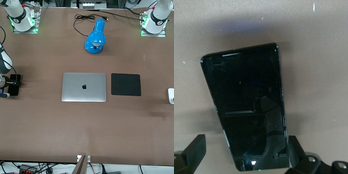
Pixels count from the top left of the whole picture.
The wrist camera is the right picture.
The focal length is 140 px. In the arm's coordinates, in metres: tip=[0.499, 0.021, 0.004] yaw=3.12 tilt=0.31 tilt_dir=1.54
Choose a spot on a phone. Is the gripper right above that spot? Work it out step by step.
Phone: at (245, 105)
Where the gripper would land: (248, 138)
Error right in the picture ~ -0.001 m
Error up in the picture ~ 0.049 m
Picture right, in the arm's axes = (cos(yaw), sin(yaw)) = (cos(3.12), sin(3.12)) = (-1.000, 0.022)
Picture up, in the arm's axes = (-sin(yaw), cos(yaw)) = (-0.022, -1.000)
Move = error right * picture right + error up * picture up = -0.001 * (-1.000, 0.022) + 0.049 * (-0.022, -1.000) = (0.000, -0.049) m
New position = tip + move = (0.499, 0.021) + (0.000, -0.049) = (0.499, -0.028) m
Distance to move = sqrt(0.000**2 + (-0.049)**2) = 0.049 m
Lined up (within 0.02 m)? 0.049 >= 0.02, so no
